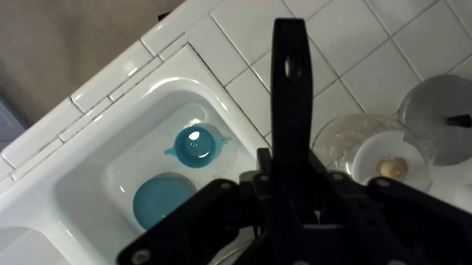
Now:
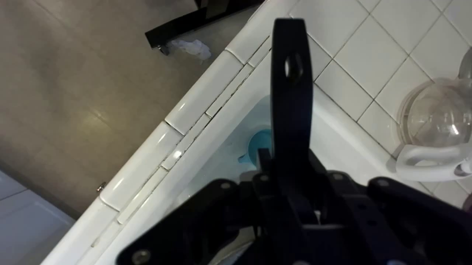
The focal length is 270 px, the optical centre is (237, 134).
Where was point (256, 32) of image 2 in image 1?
[170, 28]
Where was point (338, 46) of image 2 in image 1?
[258, 54]
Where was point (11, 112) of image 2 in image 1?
[36, 69]
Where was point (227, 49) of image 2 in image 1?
[141, 40]
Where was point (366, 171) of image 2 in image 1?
hidden
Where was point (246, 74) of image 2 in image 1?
[154, 66]
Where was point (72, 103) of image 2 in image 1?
[86, 71]
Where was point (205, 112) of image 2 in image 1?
[109, 95]
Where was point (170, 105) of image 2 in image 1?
hidden
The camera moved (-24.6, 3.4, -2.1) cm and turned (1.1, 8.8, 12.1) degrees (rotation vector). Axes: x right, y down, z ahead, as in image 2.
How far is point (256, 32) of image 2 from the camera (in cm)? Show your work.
Same point in image 1: (170, 28)
Lens distortion: small
Without the rotation = (170, 28) rotated by (-1.1, -8.8, -12.1) degrees = (103, 50)
Shift in x = 103 - 256 = -153 px
Pixels from centre = 103 - 237 = -134 px
Depth = (focal length × move right - pixels from centre × move ahead) / shift = (270 × (-24.6) - (-134) × (-2.1)) / (-153) = (-6642 - 281.4) / (-153) = -6923.4 / (-153) = 45.3 cm
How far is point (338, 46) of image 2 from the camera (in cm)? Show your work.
Same point in image 1: (258, 54)
Lens distortion: small
Without the rotation = (258, 54) rotated by (-1.1, -8.8, -12.1) degrees = (200, 61)
Shift in x = 200 - 338 = -138 px
Pixels from centre = 200 - 237 = -37 px
Depth = (focal length × move right - pixels from centre × move ahead) / shift = (270 × (-24.6) - (-37) × (-2.1)) / (-138) = (-6642 - 77.7) / (-138) = -6719.7 / (-138) = 48.7 cm
